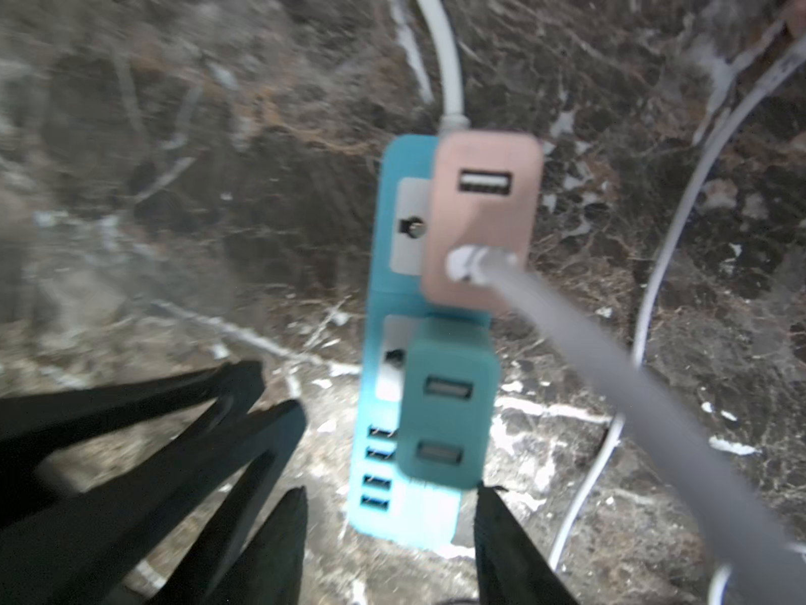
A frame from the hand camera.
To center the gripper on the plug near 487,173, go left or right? right
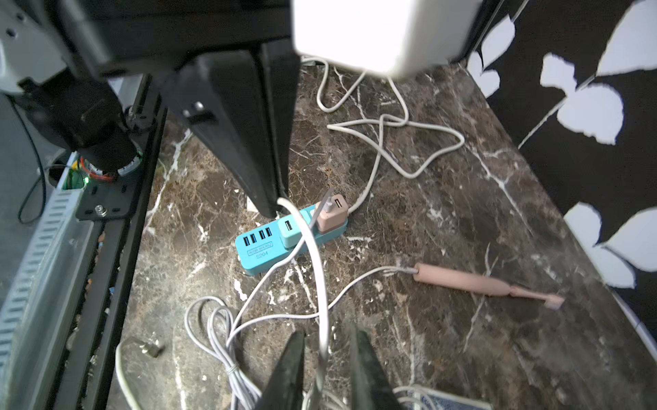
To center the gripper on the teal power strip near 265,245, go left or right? left
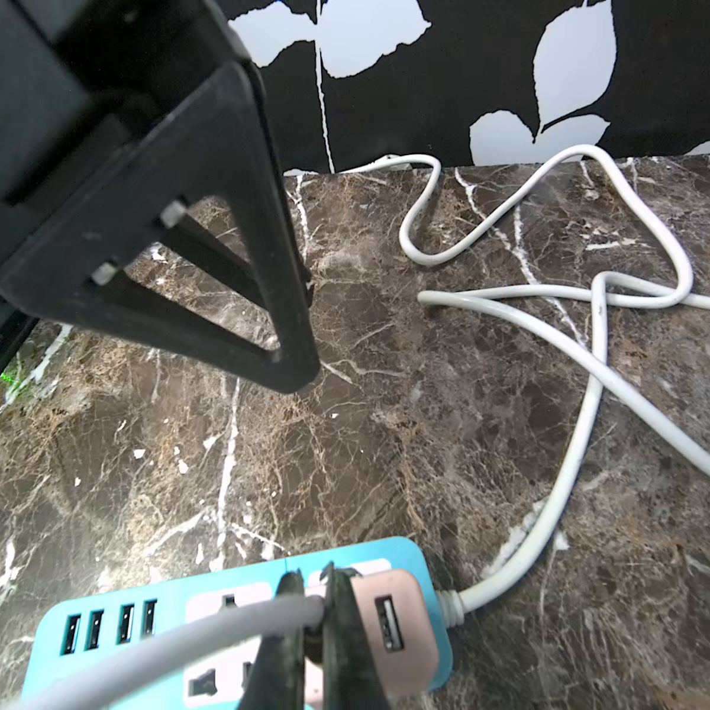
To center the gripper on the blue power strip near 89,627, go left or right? left
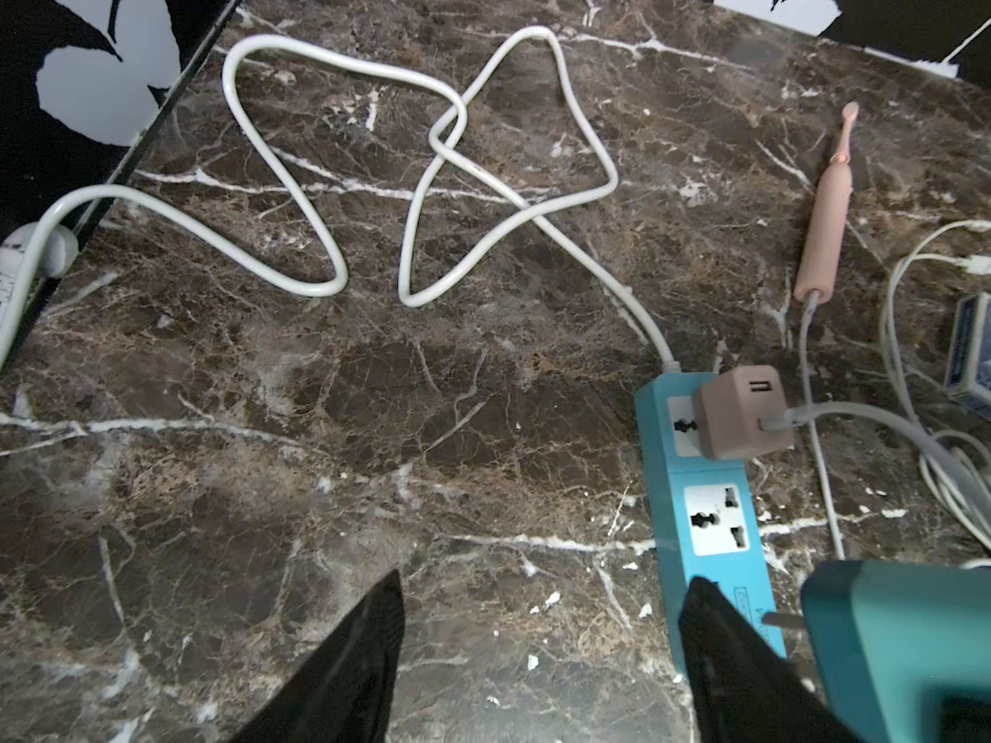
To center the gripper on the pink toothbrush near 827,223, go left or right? right
